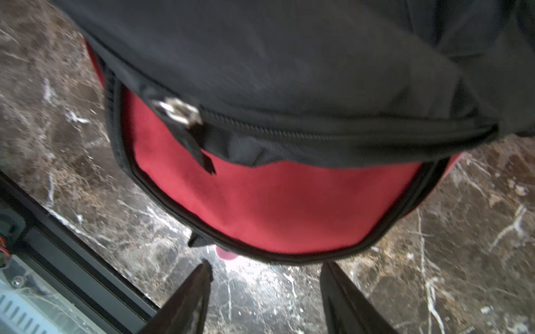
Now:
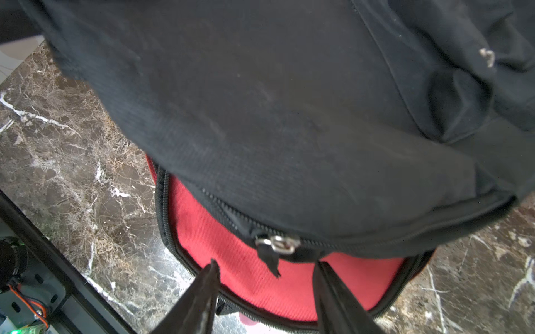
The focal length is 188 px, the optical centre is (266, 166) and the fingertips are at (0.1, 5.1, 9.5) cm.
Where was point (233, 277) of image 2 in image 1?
[203, 205]
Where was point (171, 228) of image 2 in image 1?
[126, 147]
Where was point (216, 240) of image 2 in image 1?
[183, 163]
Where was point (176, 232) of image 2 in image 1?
[133, 152]
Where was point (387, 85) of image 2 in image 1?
out of view
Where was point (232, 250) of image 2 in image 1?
[203, 177]
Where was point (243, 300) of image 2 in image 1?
[214, 229]
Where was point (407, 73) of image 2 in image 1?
out of view
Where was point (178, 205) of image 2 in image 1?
[136, 122]
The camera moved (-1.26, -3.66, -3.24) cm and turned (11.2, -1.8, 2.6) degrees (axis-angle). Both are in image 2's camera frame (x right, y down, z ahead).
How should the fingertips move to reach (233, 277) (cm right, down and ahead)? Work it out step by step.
Same point in image 1: (203, 205)
Lens distortion: small, but non-square pixels can throw off triangulation
Depth ≈ 17.3 cm
Right of the camera ≈ -3.0 cm
Down from the camera ≈ 9.6 cm
From the fingertips = (right, down, depth) − fingertips = (-3.0, 9.6, 17.3) − (0.1, 5.1, 9.5) = (-3.1, 4.5, 7.8) cm
Would the fingertips close on that exact spot? no
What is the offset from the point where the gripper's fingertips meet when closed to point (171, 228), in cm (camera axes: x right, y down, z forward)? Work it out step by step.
Same point in image 1: (126, 147)
Lens distortion: small, but non-square pixels can throw off triangulation
Depth ≈ 18.3 cm
Right of the camera ≈ -9.2 cm
Down from the camera ≈ 5.7 cm
From the fingertips = (right, down, depth) − fingertips = (-9.2, 5.7, 18.3) − (0.1, 5.1, 9.5) = (-9.3, 0.6, 8.8) cm
Would the fingertips close on that exact spot? no
